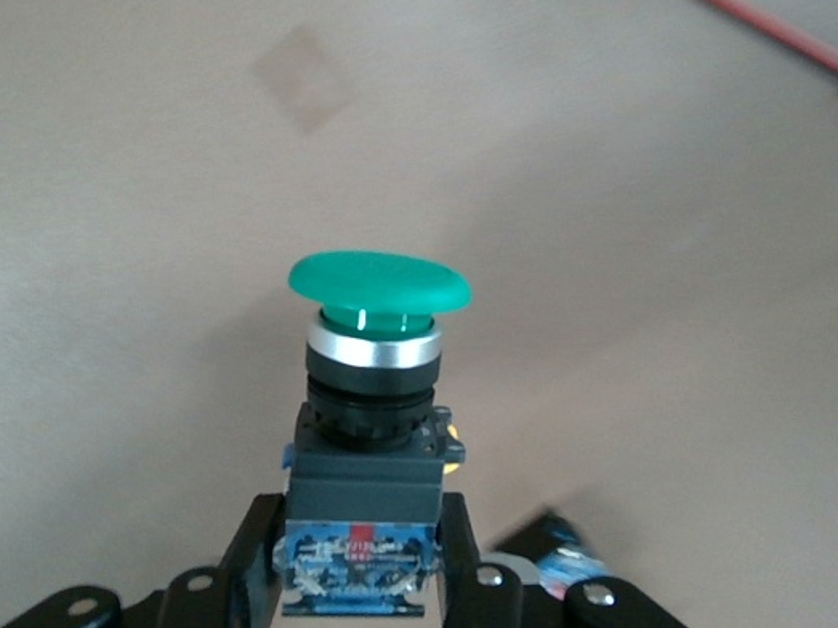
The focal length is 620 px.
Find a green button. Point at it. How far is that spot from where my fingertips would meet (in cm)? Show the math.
Where the fingertips would meet: at (360, 528), depth ≈ 16.4 cm
Green button: at (374, 293), depth ≈ 12.8 cm
Forward = object depth - fingertip depth = 12.8 - 16.4 = -3.6 cm
Right of the fingertips ≈ 0.5 cm
Down from the fingertips ≈ -6.2 cm
Straight-line distance = √(forward² + right² + down²) = √((-3.6)² + 0.5² + (-6.2)²) = 7.2 cm
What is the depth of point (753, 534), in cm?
26.2
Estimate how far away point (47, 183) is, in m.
0.20
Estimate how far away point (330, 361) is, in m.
0.13
